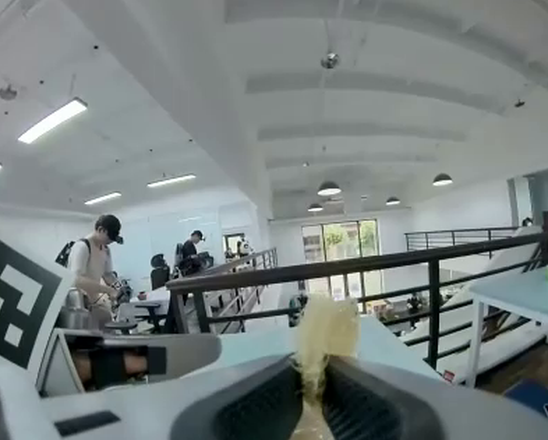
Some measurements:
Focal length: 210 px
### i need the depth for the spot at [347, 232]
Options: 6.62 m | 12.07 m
6.62 m

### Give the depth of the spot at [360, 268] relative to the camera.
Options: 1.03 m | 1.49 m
1.03 m

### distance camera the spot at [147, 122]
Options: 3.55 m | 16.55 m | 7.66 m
3.55 m

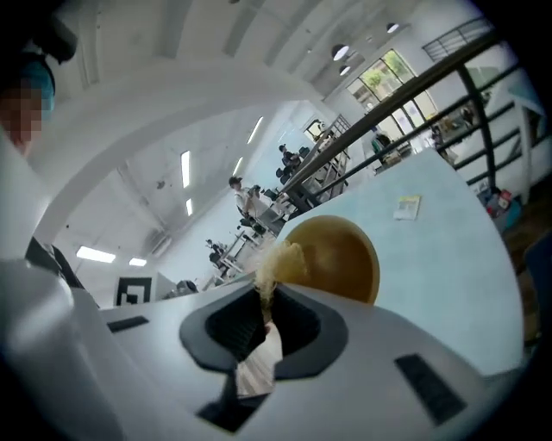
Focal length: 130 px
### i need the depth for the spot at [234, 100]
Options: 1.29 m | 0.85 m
1.29 m

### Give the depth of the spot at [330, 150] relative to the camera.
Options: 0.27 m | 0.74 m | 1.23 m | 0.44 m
0.74 m

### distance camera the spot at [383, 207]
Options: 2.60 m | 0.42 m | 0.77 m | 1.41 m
0.42 m

